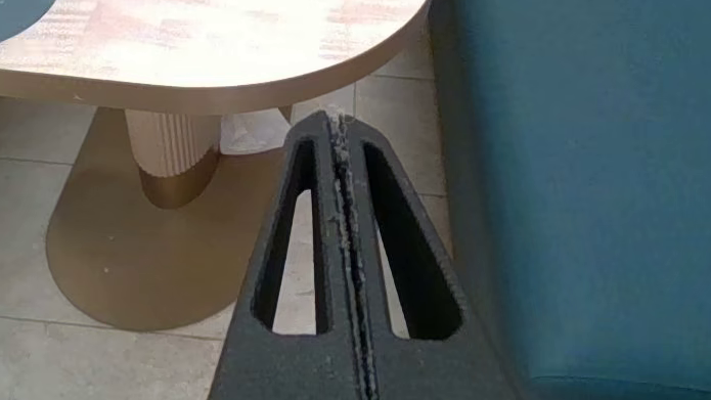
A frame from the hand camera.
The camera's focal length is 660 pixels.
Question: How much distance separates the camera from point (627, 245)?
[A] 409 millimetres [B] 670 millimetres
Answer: B

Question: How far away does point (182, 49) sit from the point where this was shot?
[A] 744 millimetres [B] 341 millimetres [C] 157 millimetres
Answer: B

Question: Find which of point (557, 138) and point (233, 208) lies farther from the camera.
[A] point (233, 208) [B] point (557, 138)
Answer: A

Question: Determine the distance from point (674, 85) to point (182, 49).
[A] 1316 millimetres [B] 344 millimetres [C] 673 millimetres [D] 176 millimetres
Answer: C

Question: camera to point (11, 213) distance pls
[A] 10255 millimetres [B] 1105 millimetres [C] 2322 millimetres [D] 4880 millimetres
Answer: B

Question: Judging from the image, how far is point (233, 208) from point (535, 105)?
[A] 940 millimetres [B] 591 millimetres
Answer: B

